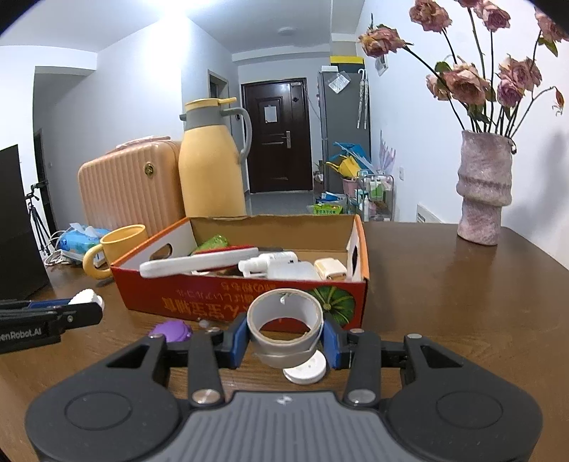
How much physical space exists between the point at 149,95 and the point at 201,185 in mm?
2741

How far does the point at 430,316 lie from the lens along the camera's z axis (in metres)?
0.282

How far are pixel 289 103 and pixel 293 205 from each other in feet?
6.133

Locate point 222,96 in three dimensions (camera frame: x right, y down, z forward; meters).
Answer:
(-0.988, -2.530, 3.548)

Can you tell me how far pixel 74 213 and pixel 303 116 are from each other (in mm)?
4012

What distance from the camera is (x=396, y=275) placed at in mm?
381

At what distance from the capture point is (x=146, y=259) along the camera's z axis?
1.245ft

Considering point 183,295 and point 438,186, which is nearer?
point 183,295

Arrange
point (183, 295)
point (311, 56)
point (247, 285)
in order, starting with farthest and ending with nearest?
point (311, 56) > point (183, 295) > point (247, 285)

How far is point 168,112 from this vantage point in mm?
2332

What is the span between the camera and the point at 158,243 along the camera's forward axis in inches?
16.07

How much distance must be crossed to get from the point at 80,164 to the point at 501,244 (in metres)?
4.164

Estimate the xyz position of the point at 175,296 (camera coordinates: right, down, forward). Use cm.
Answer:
(-13.0, 4.7, 29.3)

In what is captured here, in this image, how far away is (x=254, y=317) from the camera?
13.3 cm

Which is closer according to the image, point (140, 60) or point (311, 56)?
point (140, 60)

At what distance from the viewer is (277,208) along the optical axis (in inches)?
152.18

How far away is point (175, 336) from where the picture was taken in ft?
0.842

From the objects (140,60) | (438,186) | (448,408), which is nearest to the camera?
(448,408)

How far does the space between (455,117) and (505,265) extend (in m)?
0.805

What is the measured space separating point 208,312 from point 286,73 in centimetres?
477.0

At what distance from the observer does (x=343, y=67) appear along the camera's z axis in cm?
243.1

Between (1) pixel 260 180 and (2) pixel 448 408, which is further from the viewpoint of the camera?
(1) pixel 260 180

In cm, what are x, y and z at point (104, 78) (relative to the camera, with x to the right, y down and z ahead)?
(-228.3, -225.6, 215.0)
